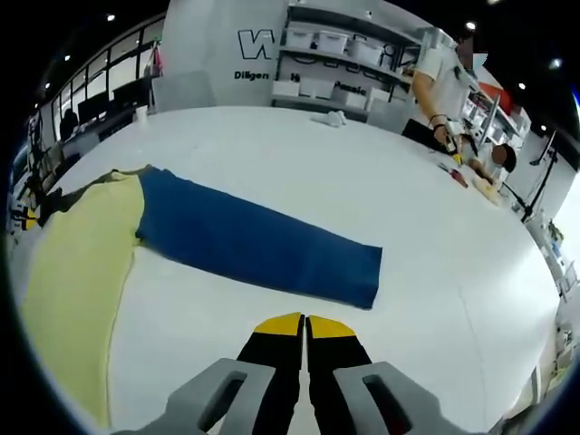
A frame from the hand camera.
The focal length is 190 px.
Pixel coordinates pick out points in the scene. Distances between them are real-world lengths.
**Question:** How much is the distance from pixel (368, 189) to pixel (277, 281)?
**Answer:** about 9.9 inches

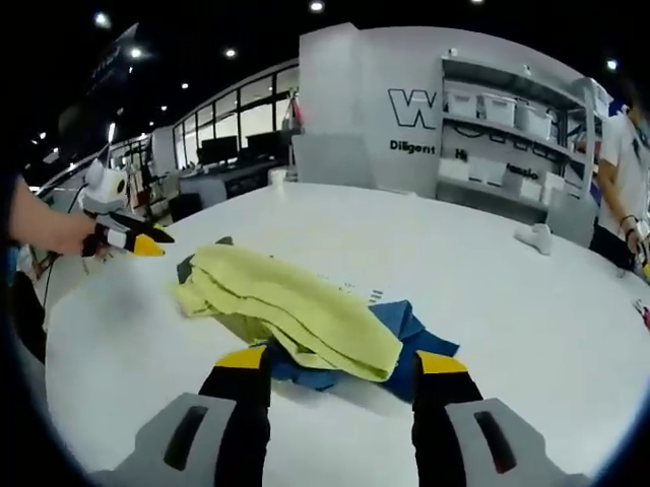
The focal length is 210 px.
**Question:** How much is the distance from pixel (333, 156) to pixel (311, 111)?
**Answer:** about 62.8 inches

